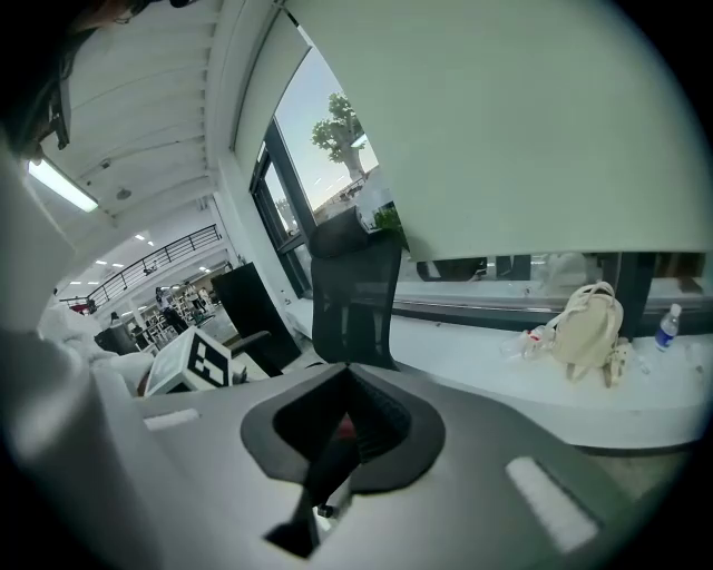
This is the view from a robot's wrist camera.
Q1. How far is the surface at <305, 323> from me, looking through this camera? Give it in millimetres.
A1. Around 1502mm.

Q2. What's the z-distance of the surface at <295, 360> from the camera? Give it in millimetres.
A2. The camera is 1564mm from the surface at <295, 360>.

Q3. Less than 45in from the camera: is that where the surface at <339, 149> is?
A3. Yes.

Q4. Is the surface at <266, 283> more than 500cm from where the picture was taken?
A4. No.

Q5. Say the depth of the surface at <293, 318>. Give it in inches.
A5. Roughly 70.0in from the viewpoint.

